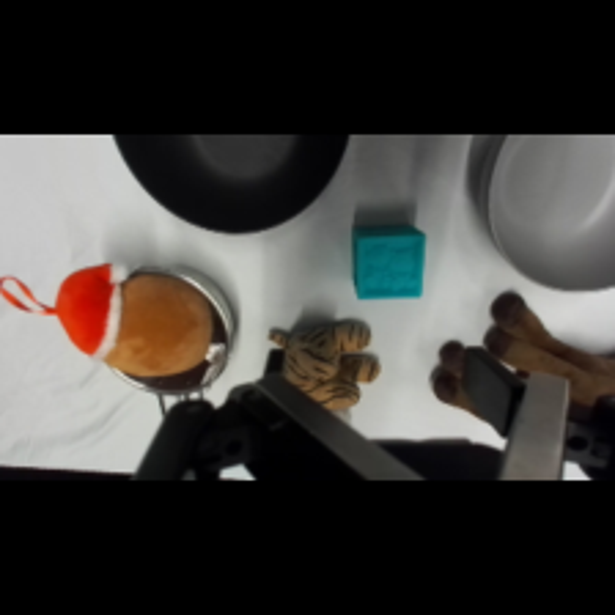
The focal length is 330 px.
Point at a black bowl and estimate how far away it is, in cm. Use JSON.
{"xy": [231, 177], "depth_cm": 30.6}
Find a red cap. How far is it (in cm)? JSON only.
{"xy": [83, 311], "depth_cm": 26.2}
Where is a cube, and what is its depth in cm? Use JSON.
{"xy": [388, 259], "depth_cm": 28.5}
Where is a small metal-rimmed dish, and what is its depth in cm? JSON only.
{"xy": [218, 306], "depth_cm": 30.7}
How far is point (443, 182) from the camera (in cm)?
30.5
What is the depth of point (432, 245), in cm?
32.6
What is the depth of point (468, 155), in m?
0.30
